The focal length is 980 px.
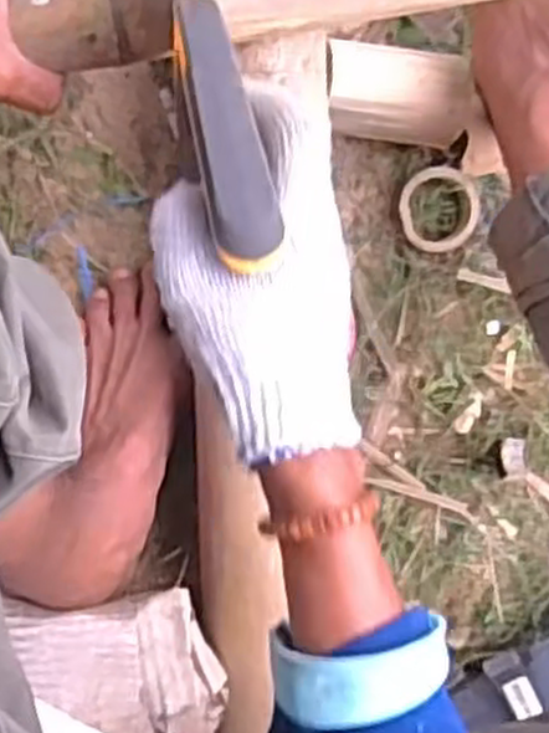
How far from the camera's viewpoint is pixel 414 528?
2.475ft

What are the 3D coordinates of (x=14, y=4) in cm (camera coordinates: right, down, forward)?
(-13.0, -18.2, 48.5)

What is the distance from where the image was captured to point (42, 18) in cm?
49.0

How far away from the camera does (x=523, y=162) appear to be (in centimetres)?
61.4

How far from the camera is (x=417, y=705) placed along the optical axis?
0.385 m

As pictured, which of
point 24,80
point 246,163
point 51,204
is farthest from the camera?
point 51,204

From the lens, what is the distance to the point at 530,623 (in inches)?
30.28

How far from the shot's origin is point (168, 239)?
40.0 cm

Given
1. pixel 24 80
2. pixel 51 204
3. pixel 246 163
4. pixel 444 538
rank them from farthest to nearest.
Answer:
1. pixel 444 538
2. pixel 51 204
3. pixel 24 80
4. pixel 246 163

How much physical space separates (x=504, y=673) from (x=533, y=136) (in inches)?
15.06

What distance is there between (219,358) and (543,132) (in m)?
0.310

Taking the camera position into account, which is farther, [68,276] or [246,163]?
[68,276]

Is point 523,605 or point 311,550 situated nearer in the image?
point 311,550

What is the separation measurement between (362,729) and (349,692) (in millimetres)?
14

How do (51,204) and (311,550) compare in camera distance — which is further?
(51,204)

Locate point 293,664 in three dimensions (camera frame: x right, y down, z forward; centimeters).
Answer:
(0.7, 11.6, 38.8)

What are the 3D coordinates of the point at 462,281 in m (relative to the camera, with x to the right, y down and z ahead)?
(0.143, -0.065, 0.754)

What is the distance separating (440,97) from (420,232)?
0.107 meters

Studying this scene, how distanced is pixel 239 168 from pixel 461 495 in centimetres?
45.3

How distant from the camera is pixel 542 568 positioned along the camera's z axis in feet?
2.557

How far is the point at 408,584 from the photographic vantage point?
75.5cm

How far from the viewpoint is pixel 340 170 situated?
734mm

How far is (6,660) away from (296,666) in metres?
0.126
